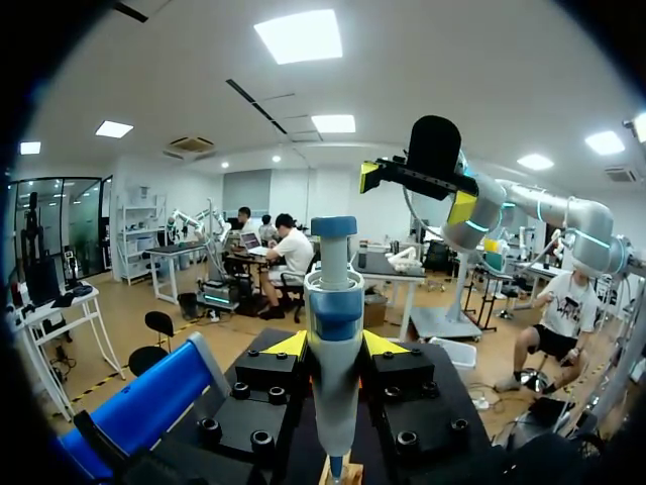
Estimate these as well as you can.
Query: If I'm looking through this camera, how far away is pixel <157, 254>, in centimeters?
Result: 218.2 cm.
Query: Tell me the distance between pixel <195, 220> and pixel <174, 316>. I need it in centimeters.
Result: 124.1 cm.
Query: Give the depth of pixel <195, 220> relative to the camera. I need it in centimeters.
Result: 228.9 cm.
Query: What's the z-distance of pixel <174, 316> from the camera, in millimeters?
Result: 2023 mm.
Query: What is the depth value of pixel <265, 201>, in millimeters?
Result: 5559 mm.
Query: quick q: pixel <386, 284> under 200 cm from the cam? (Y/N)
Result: N.
